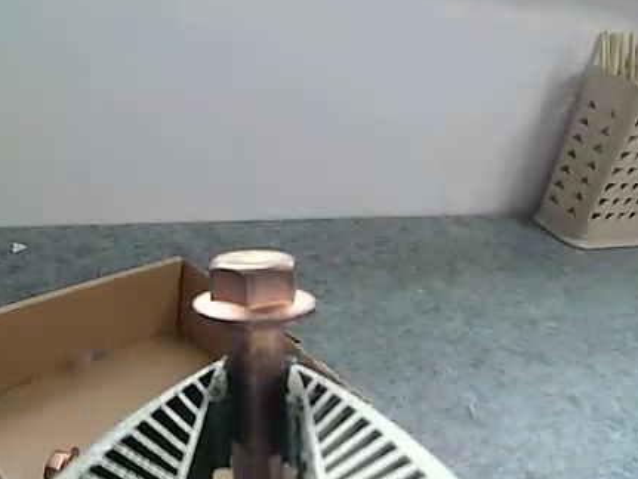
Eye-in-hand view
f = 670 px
**Question:** hey which is further back, the point at (x=162, y=250) or the copper bolt seen at (x=253, y=294)
Return JSON.
**Answer:** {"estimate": "point at (x=162, y=250)"}

**Question:** Distance from the copper bolt seen at (x=253, y=294) to the point at (x=514, y=198) in cm? Return JSON.
**Answer:** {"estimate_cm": 61.7}

**Question:** Tell me the distance between the point at (x=247, y=169) and the point at (x=175, y=226). (in cm) Return JSON.
**Answer:** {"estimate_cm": 7.5}

